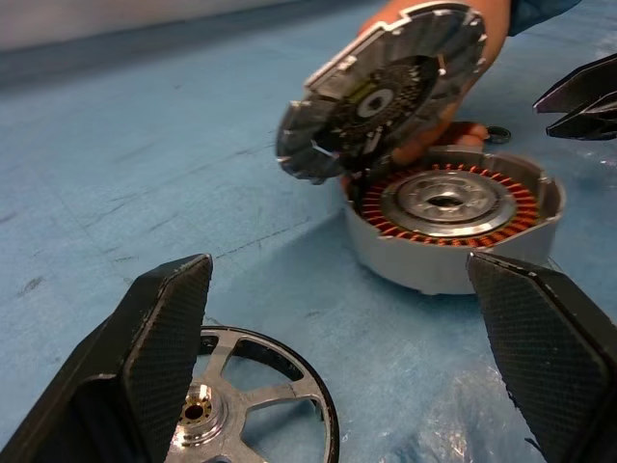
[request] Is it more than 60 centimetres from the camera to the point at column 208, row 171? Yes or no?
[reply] No.
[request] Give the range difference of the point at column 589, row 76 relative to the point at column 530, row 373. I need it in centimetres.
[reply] 14.3 centimetres.
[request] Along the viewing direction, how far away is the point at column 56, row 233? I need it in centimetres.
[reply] 21.2 centimetres.
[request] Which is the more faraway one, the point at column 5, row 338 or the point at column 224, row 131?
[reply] The point at column 224, row 131.
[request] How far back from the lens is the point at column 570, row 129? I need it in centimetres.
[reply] 21.5 centimetres.
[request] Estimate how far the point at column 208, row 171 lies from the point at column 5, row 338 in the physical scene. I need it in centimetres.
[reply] 14.4 centimetres.
